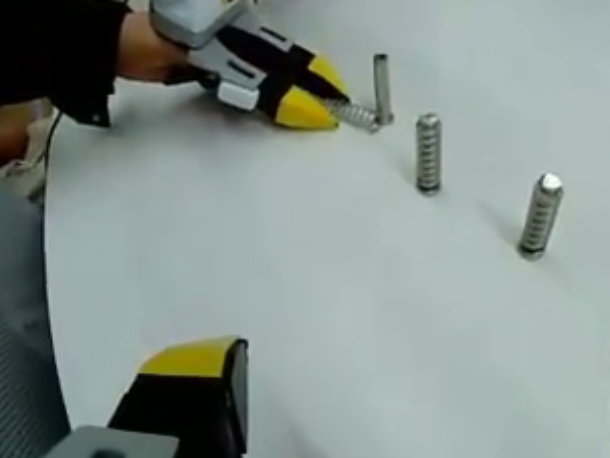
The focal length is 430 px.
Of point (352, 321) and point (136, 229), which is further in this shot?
point (136, 229)

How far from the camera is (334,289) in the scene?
241 mm

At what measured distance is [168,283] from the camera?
267 mm

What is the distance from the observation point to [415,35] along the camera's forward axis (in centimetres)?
43.4

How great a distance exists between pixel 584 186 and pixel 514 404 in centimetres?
16.6

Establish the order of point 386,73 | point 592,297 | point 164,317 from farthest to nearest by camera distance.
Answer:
point 386,73, point 164,317, point 592,297

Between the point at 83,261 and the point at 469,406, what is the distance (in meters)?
0.27

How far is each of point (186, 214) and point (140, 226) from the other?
3.9 centimetres

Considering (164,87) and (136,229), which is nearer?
(136,229)

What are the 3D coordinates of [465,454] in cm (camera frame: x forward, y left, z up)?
(16.6, -6.4, -10.6)

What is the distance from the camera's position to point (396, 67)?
0.39 meters

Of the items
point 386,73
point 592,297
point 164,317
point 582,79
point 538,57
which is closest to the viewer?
point 592,297

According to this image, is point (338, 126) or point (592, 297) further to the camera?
point (338, 126)

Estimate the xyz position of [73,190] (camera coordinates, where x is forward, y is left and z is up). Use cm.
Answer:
(35.5, 21.7, 2.6)

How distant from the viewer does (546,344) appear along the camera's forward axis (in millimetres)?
189

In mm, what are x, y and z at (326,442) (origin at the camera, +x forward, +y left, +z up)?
(186, -4, -101)

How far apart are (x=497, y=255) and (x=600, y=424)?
0.381 feet

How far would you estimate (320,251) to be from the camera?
26.1cm

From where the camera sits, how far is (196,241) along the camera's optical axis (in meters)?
0.29

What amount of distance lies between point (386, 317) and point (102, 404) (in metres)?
0.18

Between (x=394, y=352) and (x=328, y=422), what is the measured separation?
0.165 feet

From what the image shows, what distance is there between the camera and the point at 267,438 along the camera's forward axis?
7.57 inches

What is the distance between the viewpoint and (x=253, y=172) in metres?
0.32
